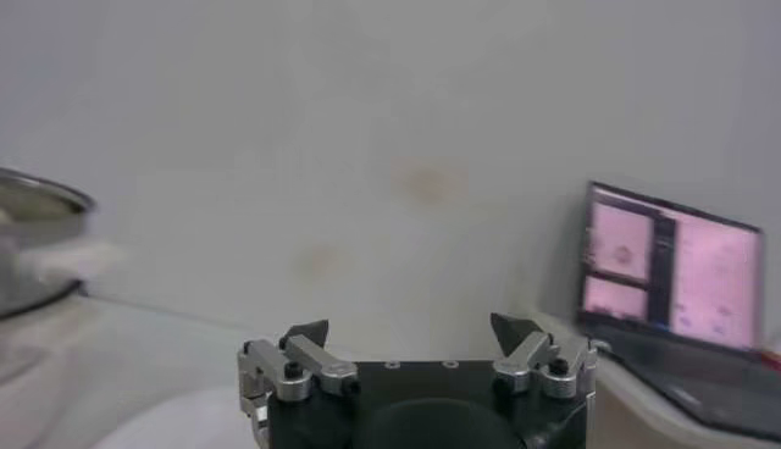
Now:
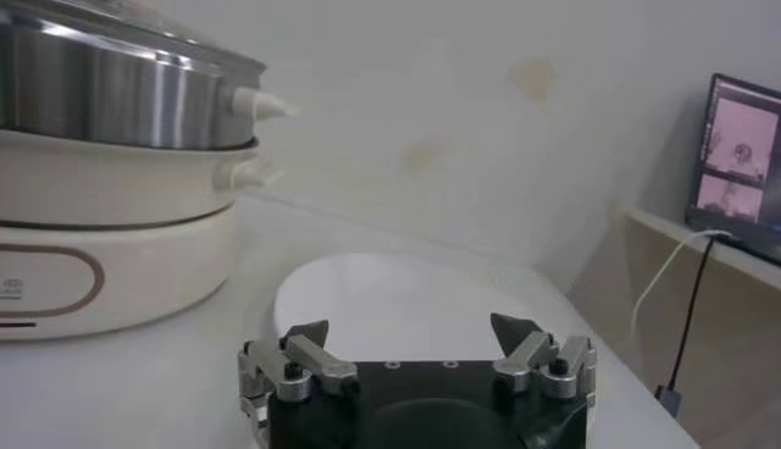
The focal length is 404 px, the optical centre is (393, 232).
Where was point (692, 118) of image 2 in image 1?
[578, 220]
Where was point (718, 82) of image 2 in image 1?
[594, 188]
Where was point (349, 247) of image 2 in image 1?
[226, 367]
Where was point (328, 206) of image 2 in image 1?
[219, 315]
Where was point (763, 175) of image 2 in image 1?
[643, 274]
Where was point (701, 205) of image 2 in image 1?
[588, 307]
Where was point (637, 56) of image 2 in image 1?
[520, 164]
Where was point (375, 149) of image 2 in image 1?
[267, 256]
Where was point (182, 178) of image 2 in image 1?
out of view
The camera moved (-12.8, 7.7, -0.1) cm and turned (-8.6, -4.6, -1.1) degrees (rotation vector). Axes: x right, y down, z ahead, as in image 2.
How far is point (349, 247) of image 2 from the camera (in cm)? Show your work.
Same point in image 1: (226, 367)
Lens distortion: small
Without the rotation = (226, 367) rotated by (8.6, 4.6, 1.1) degrees = (266, 297)
Disparity in x = 266 - 349 = -83 px
Pixels from centre = 266 - 393 = -127 px
Depth = (focal length * move right - pixels from centre * move ahead) / disparity = (404 * (-12.8) - (-127) * (-0.1)) / (-83) = (-5171.2 - 12.7) / (-83) = -5183.9 / (-83) = 62.5 cm
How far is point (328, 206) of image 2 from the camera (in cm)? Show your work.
Same point in image 1: (219, 315)
Lens distortion: small
Without the rotation = (219, 315) rotated by (8.6, 4.6, 1.1) degrees = (258, 249)
Disparity in x = 258 - 328 = -70 px
Pixels from centre = 258 - 393 = -135 px
Depth = (focal length * move right - pixels from centre * move ahead) / disparity = (404 * (-12.8) - (-135) * (-0.1)) / (-70) = (-5171.2 - 13.5) / (-70) = -5184.7 / (-70) = 74.1 cm
